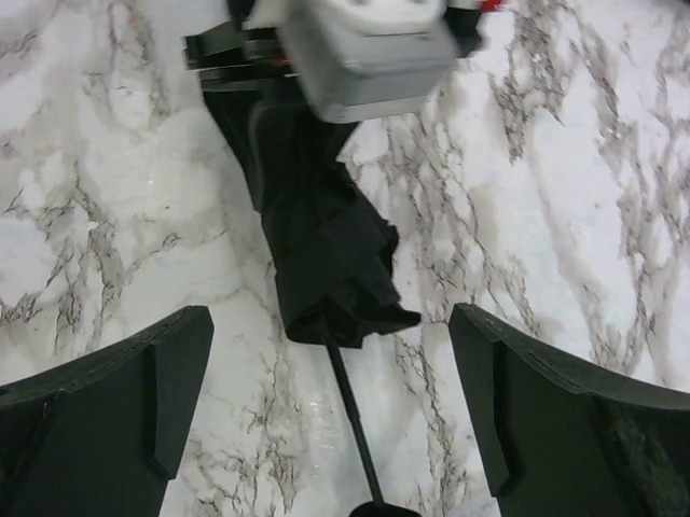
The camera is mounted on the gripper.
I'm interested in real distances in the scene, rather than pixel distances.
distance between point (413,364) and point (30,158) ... 11.6 inches.
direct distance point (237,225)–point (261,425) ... 5.5 inches.
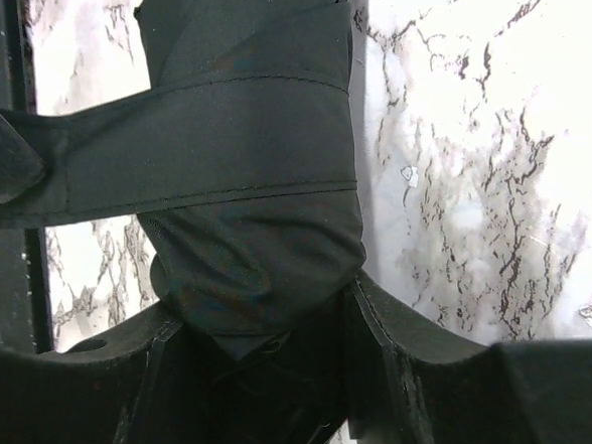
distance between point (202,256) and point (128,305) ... 5.7 inches.
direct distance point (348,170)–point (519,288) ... 2.8 inches.
